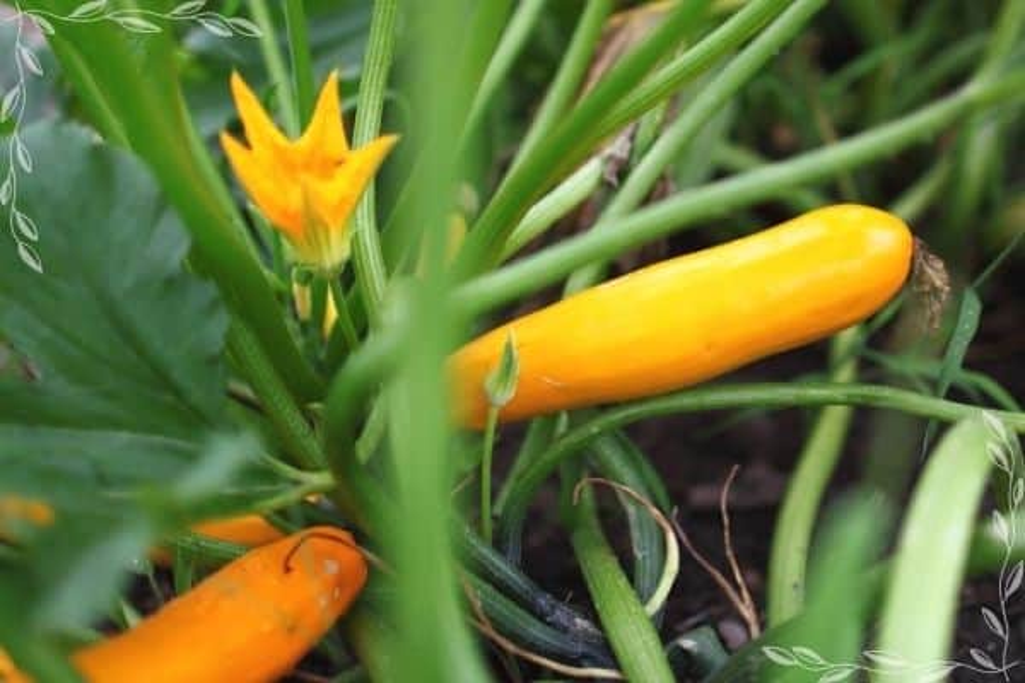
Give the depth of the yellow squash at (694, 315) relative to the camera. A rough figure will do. I'd estimate 32 in.
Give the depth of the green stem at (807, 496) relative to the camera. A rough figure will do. I'd estimate 39 in.
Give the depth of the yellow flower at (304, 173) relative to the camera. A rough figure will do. I'd estimate 30 in.
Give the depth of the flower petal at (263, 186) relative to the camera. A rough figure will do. I'd estimate 30 in.
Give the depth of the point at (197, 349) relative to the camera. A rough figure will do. I'd estimate 31 in.
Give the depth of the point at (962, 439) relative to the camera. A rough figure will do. I'd estimate 29 in.
